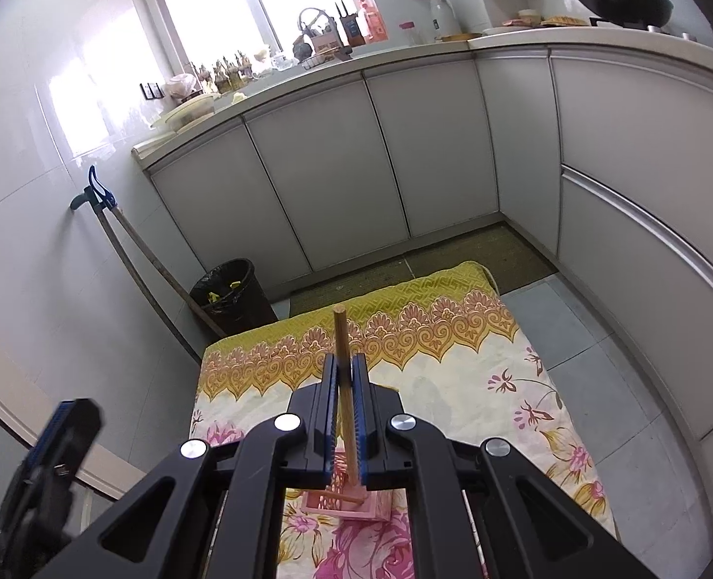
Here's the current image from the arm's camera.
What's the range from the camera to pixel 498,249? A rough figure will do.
Maybe 109 centimeters.
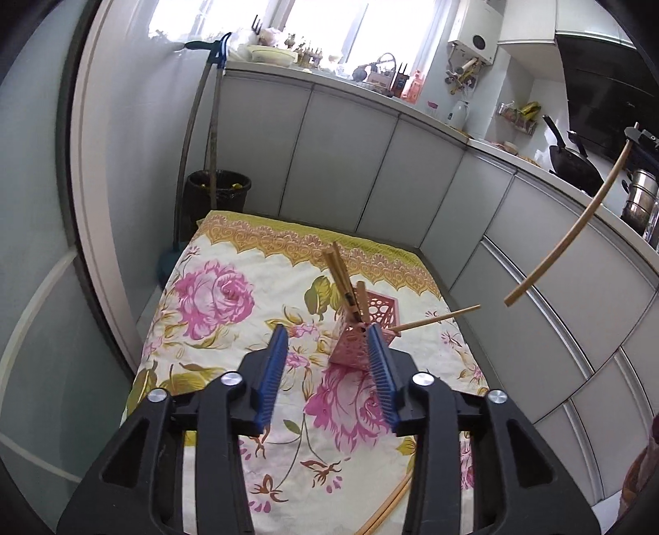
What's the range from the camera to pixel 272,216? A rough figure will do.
Maybe 121 centimeters.
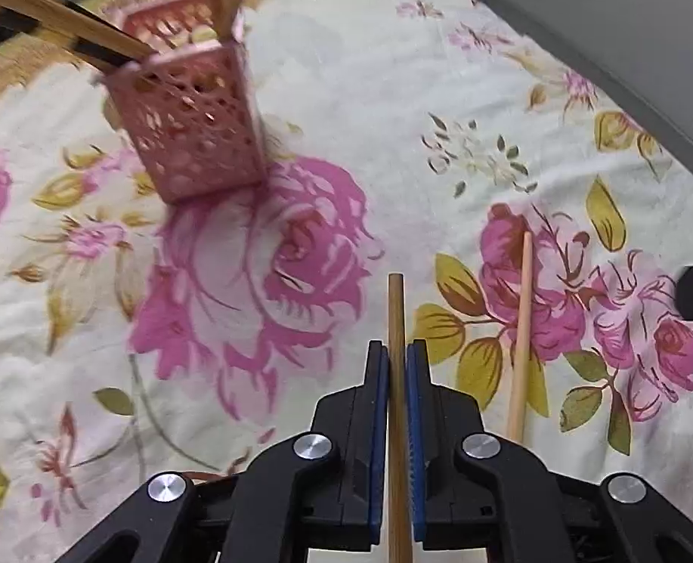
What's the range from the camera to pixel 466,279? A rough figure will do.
Maybe 23 centimeters.
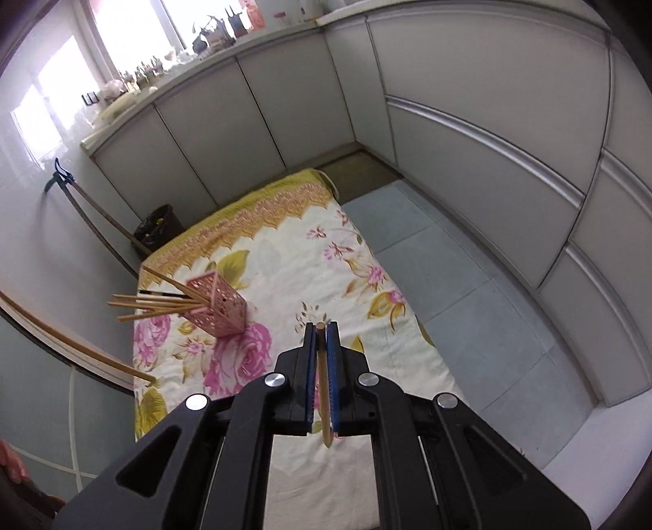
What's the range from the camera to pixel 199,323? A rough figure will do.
Maybe 38 centimeters.
